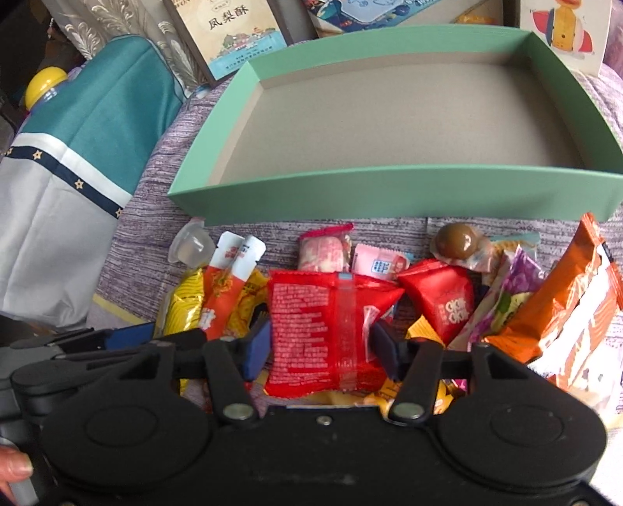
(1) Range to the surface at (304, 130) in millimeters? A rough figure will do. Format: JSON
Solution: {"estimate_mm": 286}
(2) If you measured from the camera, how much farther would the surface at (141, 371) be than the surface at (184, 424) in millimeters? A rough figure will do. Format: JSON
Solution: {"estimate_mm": 24}
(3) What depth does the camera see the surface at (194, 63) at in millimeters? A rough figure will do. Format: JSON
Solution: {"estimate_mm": 432}
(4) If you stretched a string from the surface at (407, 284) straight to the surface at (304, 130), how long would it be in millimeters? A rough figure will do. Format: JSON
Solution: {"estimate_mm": 202}
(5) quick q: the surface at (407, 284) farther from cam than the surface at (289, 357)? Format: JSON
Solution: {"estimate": true}
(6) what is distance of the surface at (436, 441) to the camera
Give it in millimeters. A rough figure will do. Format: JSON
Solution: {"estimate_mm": 46}
